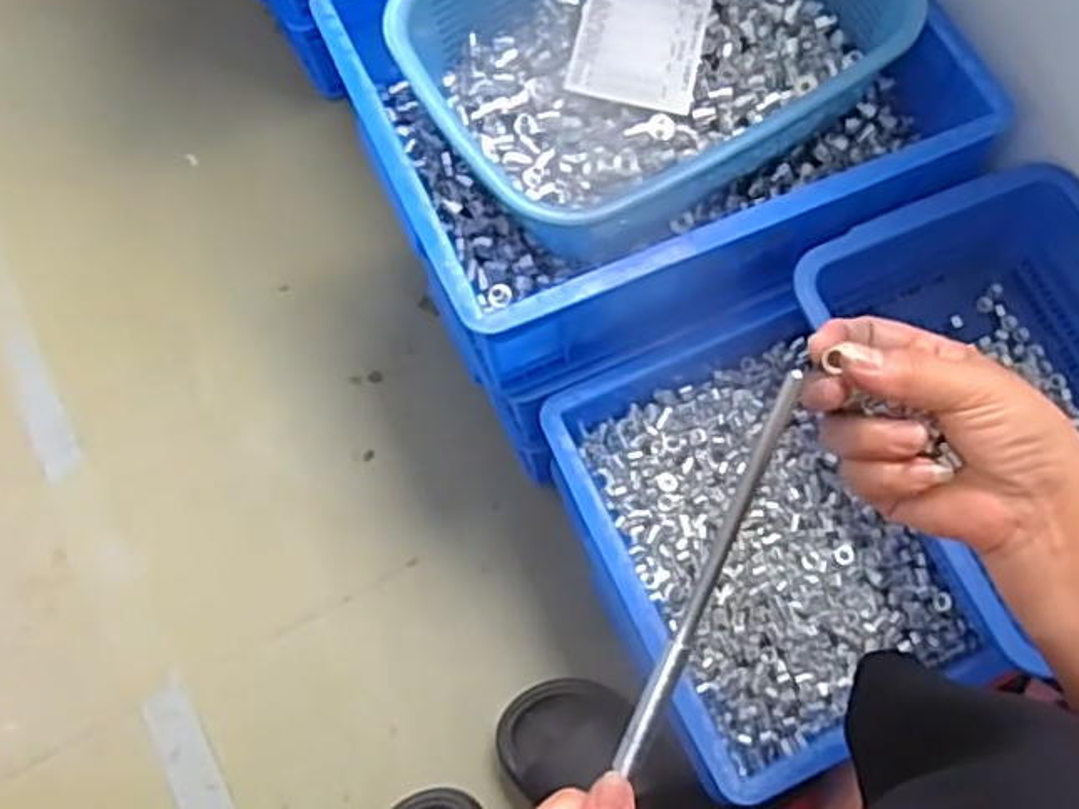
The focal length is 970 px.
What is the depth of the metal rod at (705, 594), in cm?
40.3
